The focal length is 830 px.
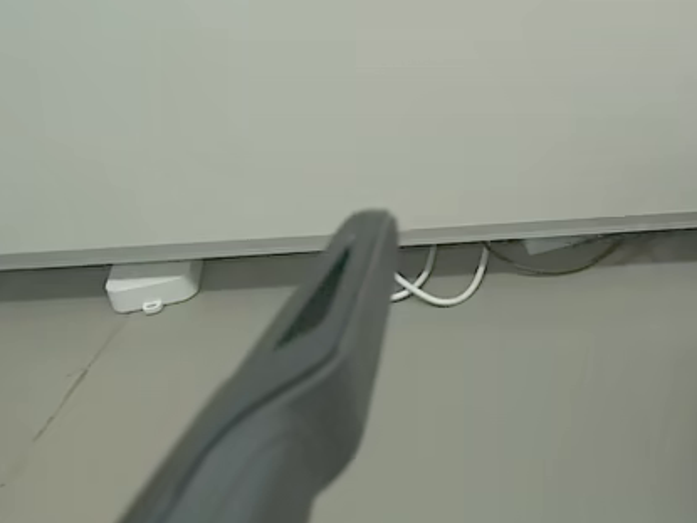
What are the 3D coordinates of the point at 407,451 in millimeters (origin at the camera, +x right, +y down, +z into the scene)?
(52, 164, 736)

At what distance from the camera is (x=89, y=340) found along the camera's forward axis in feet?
3.191

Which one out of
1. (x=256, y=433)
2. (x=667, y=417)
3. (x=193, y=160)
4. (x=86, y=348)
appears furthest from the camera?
(x=86, y=348)

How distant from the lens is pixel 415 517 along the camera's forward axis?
2.233ft

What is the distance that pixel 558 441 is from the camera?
69.9 centimetres

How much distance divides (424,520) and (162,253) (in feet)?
1.413

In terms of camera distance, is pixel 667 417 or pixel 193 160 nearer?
pixel 667 417

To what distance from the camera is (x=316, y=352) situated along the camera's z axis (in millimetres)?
89

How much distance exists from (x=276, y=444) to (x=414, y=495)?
2.122ft

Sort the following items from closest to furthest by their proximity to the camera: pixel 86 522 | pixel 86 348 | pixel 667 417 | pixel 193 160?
pixel 667 417 < pixel 86 522 < pixel 193 160 < pixel 86 348

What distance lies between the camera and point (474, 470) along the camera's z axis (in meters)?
0.702

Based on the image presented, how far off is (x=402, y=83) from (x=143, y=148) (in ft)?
0.888

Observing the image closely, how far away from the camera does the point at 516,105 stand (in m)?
0.748

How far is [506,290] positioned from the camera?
875 millimetres

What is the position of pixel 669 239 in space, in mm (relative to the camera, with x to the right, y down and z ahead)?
(353, -22, 873)

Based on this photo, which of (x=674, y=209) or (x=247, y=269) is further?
(x=247, y=269)

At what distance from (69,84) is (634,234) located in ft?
1.934

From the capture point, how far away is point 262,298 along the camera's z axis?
96.5 cm

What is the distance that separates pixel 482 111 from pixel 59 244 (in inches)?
19.16

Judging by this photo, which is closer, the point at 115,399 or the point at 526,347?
the point at 526,347

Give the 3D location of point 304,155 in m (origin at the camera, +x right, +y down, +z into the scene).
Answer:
(-0.041, -0.104, 0.835)

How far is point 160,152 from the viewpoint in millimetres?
869

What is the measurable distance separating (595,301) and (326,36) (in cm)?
37.1
